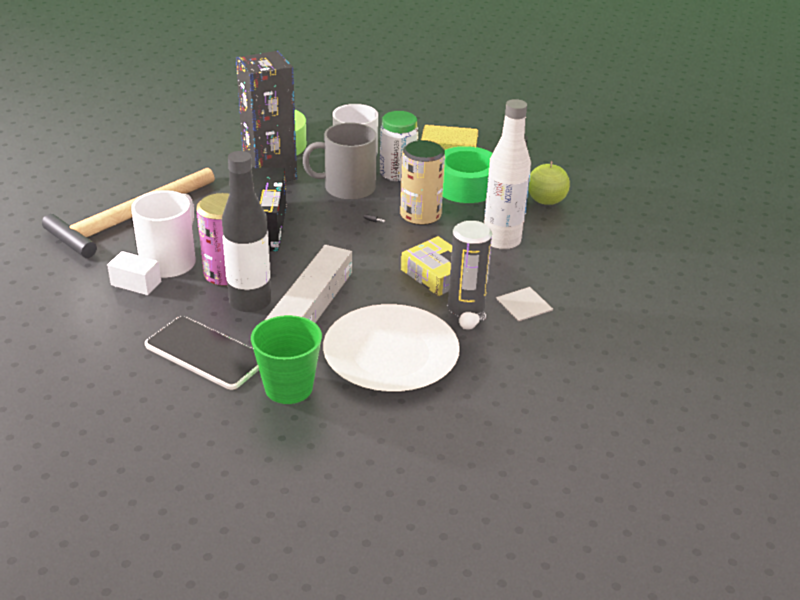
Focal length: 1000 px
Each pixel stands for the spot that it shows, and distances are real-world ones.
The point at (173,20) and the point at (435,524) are 1.55 m apart.
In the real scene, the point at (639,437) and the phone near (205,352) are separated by 0.57 m, point to point.
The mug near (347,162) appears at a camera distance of 1.61 m.
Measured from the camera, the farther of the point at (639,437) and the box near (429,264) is the box near (429,264).
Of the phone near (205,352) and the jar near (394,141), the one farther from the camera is the jar.
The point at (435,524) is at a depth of 1.11 m.
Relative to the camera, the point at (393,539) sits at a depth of 1.09 m.
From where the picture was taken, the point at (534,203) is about 1.66 m away.
